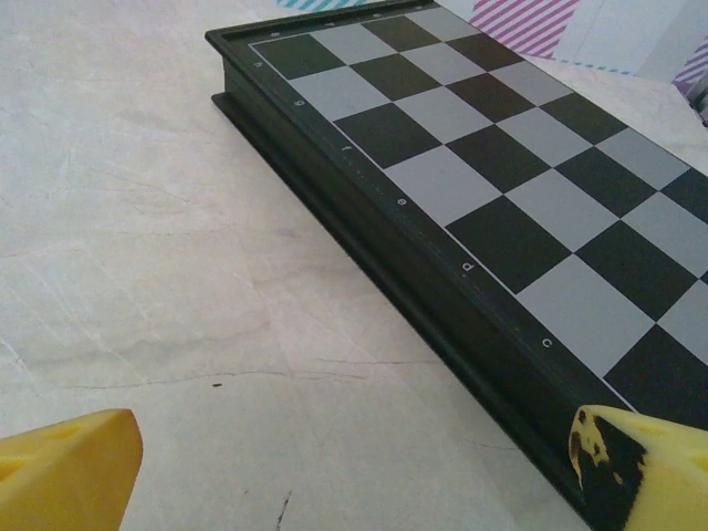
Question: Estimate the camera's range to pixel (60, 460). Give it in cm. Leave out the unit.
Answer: 6.9

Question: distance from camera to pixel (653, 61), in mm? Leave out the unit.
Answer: 412

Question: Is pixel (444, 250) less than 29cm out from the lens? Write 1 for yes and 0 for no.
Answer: 1

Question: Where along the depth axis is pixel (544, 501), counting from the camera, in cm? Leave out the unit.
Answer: 15.9

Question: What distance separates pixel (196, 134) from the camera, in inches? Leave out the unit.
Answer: 10.0

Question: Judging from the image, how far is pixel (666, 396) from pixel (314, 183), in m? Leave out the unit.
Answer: 0.170

